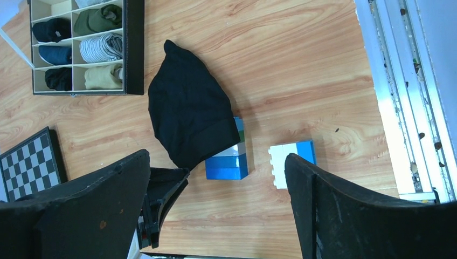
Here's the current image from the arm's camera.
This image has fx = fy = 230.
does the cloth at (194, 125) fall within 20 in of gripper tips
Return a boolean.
true
